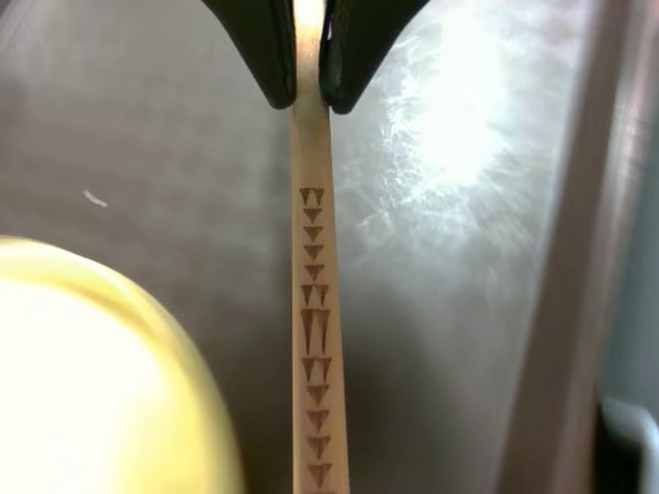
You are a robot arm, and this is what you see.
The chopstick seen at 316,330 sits 7.4 cm from the camera.
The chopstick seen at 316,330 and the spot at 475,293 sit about 9.0 cm from each other.
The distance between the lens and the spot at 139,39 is 20.5 cm.
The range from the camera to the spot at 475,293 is 14.9 cm.
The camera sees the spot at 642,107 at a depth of 16.2 cm.
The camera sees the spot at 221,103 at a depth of 18.7 cm.
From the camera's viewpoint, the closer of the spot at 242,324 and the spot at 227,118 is the spot at 242,324.
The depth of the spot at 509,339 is 14.3 cm.
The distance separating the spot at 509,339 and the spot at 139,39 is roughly 20.4 cm.
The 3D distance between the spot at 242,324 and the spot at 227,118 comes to 8.7 cm.
